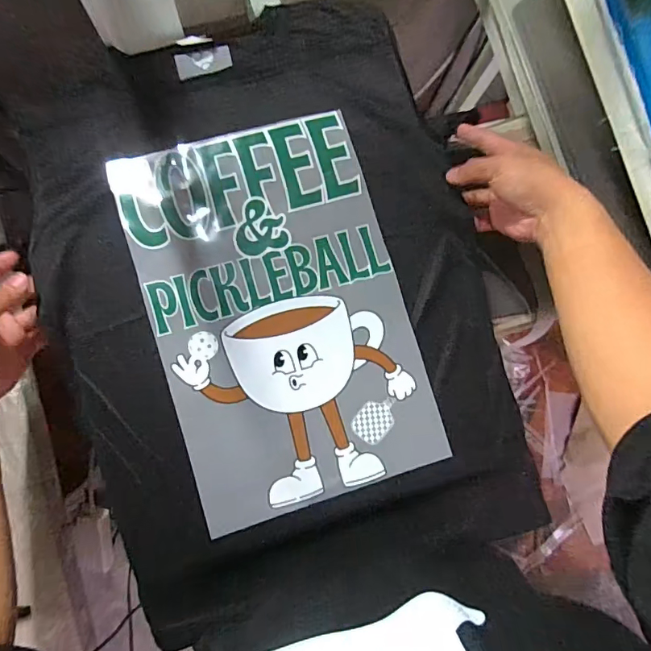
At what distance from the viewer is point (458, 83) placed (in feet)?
3.746

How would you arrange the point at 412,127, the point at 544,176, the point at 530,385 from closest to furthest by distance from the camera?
the point at 544,176
the point at 412,127
the point at 530,385

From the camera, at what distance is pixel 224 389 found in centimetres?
44.5

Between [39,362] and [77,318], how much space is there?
20.5 cm

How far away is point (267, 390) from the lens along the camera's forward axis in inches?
17.66

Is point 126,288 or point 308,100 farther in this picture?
point 308,100

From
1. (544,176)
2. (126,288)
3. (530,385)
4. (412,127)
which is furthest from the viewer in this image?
(530,385)

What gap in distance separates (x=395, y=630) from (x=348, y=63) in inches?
20.33

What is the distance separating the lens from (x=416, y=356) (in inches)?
18.45

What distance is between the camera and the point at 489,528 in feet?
1.402

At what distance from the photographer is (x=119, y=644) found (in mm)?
748

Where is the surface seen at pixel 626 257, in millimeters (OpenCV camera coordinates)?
(240, -54, 378)

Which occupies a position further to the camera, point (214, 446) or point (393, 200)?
point (393, 200)

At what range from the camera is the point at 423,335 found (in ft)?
1.547

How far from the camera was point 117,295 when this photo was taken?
1.461 feet

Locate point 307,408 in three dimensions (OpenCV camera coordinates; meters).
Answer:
(-0.018, 0.081, 0.450)

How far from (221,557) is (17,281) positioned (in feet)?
1.034

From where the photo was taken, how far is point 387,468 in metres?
0.448

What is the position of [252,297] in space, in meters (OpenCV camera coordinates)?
(-0.073, -0.028, 0.460)

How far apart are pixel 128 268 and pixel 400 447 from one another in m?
0.321

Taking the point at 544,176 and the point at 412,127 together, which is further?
the point at 412,127

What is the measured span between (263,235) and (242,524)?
11.15 inches

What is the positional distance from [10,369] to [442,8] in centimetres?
98.5
